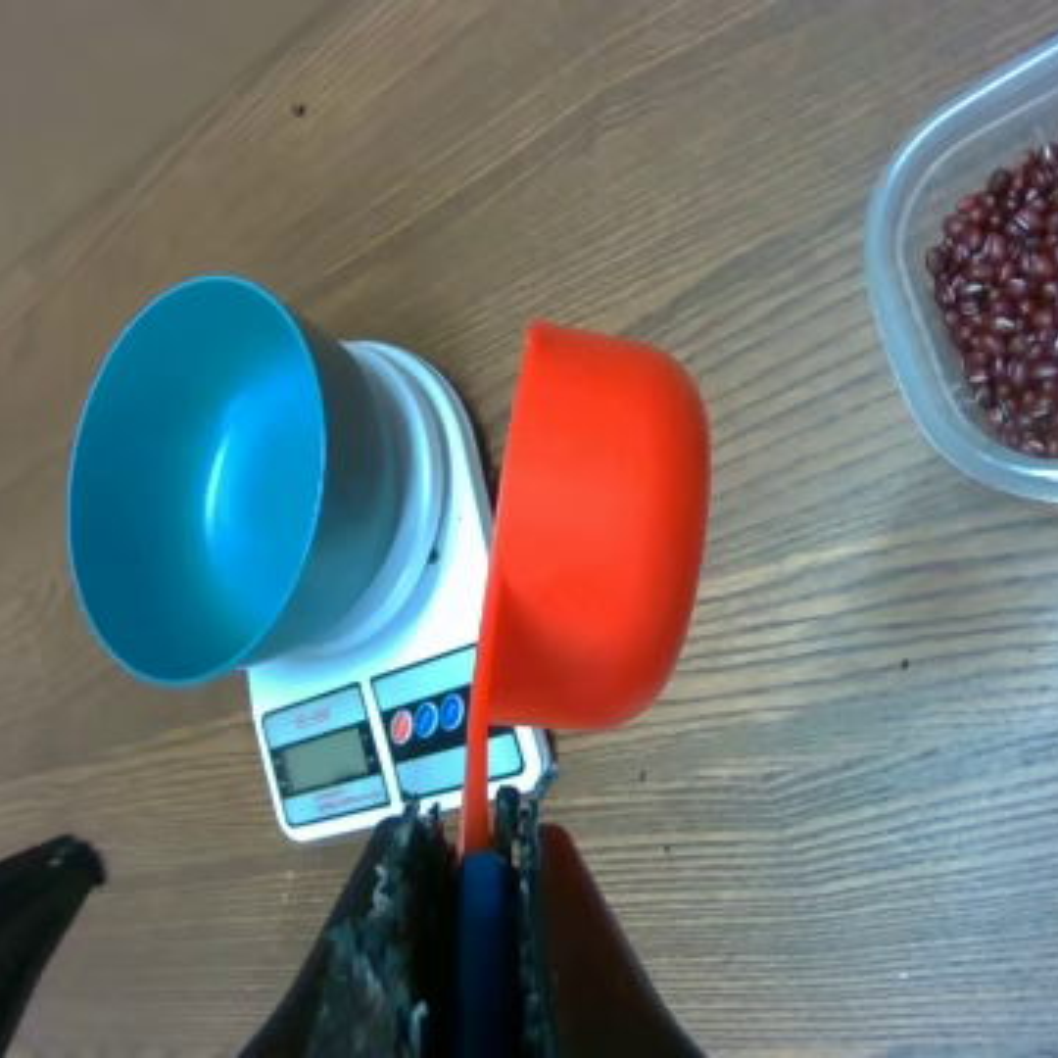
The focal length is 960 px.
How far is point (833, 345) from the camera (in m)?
0.34
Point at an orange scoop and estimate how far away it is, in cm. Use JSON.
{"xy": [601, 533], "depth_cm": 12.0}
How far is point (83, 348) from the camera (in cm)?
63.1
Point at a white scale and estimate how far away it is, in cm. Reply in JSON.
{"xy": [357, 700], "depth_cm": 42.6}
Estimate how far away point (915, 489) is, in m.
0.32
